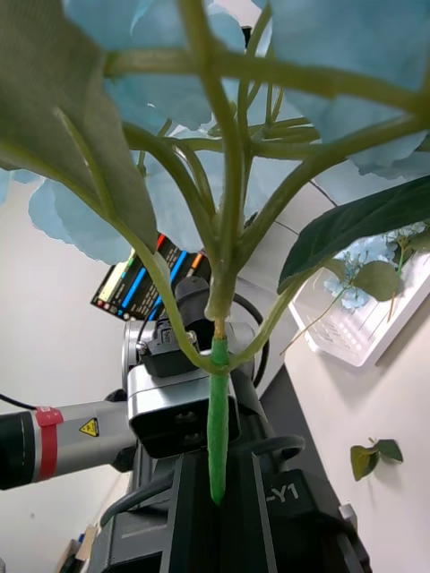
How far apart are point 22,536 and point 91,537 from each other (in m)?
0.904

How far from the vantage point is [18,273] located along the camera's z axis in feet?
7.784

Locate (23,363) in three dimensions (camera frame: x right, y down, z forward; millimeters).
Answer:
(-1346, 550, 2520)

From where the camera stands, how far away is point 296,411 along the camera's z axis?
2275 millimetres

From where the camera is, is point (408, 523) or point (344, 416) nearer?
point (408, 523)

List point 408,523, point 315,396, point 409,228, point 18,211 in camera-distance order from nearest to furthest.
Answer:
1. point 408,523
2. point 409,228
3. point 315,396
4. point 18,211

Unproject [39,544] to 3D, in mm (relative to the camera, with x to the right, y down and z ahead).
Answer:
(-1562, 2357, 3188)

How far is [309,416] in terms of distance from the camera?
31.16 inches

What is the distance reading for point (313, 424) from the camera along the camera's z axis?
0.762 metres

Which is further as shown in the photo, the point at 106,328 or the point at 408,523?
the point at 106,328

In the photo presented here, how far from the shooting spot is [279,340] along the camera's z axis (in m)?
2.628

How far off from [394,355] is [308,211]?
181.6 cm

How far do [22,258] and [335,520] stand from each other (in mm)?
2578

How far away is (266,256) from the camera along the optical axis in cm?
237.2

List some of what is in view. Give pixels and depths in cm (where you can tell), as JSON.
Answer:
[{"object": "leaf sprig", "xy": [373, 457], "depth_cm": 56.2}, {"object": "blue flower", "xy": [179, 207]}]

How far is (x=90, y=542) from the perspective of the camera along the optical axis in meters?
2.707

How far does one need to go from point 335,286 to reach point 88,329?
80.23 inches

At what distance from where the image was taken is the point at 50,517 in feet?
10.152
